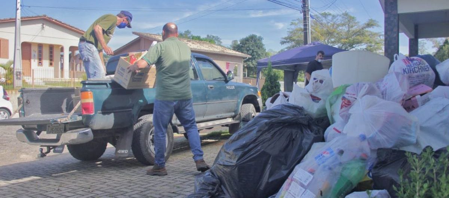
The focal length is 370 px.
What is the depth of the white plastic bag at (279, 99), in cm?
414.1
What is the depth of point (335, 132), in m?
2.939
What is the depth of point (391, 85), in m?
2.928
